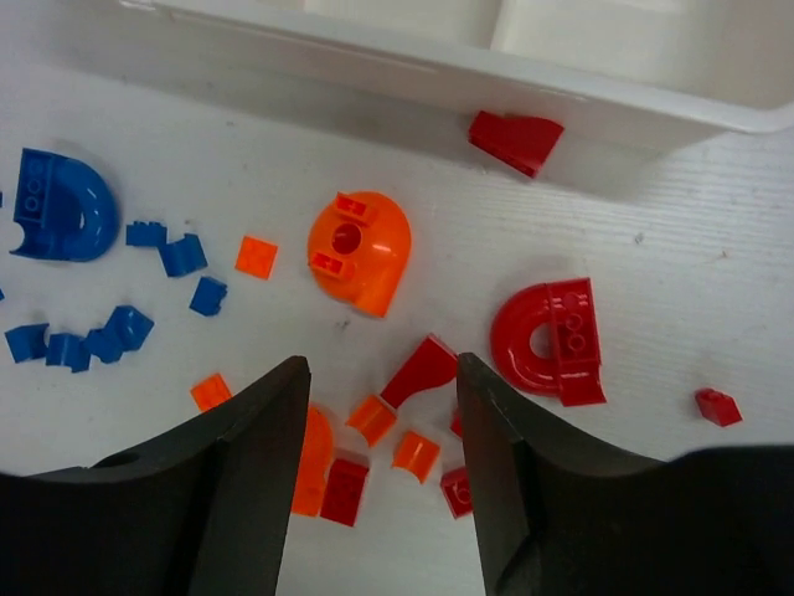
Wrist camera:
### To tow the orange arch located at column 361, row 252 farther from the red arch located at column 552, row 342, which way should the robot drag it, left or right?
Left

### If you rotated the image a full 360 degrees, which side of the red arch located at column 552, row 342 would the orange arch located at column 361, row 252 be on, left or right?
Left

